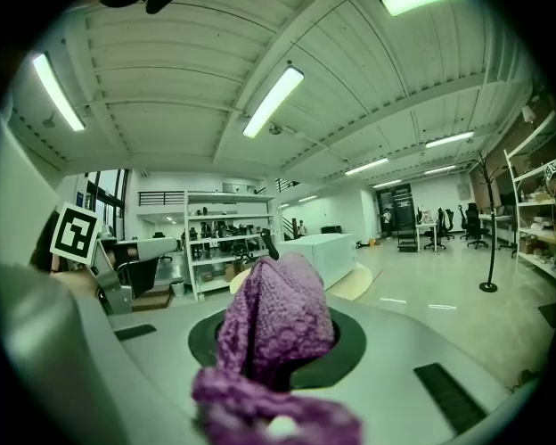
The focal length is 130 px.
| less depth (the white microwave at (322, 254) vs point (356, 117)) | The white microwave at (322, 254). |
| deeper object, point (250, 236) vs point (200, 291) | Point (250, 236). |
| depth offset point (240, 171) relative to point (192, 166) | 0.58 m. |
